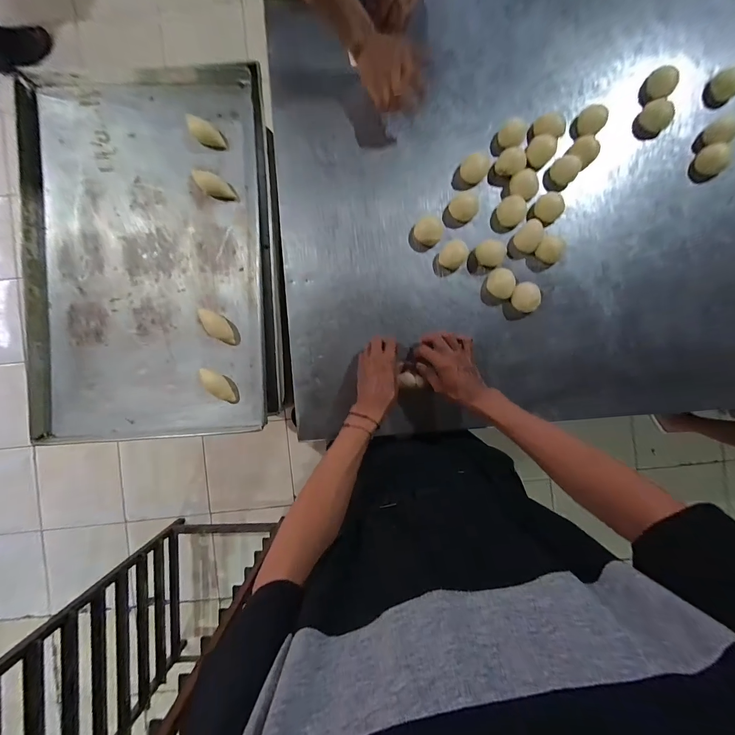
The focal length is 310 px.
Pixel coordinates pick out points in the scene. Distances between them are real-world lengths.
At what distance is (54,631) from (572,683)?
1.312 metres

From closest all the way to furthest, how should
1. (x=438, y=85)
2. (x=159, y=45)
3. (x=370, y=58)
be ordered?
1. (x=370, y=58)
2. (x=438, y=85)
3. (x=159, y=45)

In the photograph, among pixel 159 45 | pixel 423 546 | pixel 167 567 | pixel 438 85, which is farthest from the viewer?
pixel 159 45

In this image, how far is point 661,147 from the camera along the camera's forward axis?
603mm

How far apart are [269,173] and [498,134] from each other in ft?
1.513

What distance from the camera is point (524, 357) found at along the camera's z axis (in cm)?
62.6

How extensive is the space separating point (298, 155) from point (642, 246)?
27.19 inches

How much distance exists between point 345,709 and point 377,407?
13.96 inches

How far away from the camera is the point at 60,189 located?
0.623m

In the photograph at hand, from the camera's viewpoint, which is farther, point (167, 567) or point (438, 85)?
point (167, 567)

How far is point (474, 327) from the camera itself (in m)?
0.622

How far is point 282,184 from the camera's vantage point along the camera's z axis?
61.9 centimetres

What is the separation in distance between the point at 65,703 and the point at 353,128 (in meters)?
1.657

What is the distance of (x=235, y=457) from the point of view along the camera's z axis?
145.8cm

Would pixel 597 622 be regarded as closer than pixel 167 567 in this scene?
Yes

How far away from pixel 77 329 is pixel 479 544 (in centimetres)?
80.4

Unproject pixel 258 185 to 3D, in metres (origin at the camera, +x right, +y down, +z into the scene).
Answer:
(-0.218, -0.365, 0.624)

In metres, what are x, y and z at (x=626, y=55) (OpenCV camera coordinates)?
(0.506, -0.609, 0.606)

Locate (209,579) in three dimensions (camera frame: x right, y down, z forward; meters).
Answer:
(-0.728, 0.974, 1.429)

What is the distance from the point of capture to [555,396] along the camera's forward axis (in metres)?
0.627

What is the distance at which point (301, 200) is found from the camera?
61.4 centimetres

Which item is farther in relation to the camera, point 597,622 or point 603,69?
point 603,69

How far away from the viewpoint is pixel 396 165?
2.026ft
